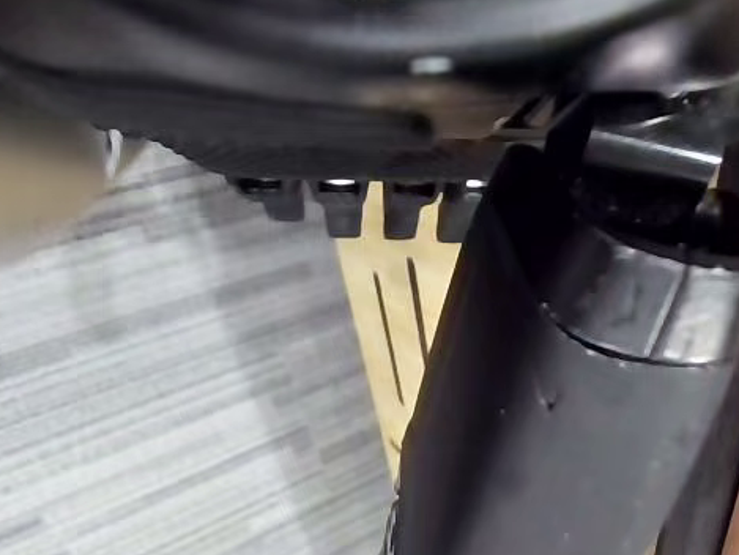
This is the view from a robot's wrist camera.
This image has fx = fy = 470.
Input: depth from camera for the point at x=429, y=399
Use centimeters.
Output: Estimated at 6.8 centimeters.
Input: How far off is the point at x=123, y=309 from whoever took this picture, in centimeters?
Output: The camera is 64.3 centimeters from the point at x=123, y=309.
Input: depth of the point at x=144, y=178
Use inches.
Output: The depth is 23.4 inches.
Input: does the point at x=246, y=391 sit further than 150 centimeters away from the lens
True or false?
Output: false
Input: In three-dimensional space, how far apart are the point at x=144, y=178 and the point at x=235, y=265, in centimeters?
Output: Close to 15.1 centimeters.
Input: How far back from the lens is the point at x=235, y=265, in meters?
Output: Close to 0.673 meters.
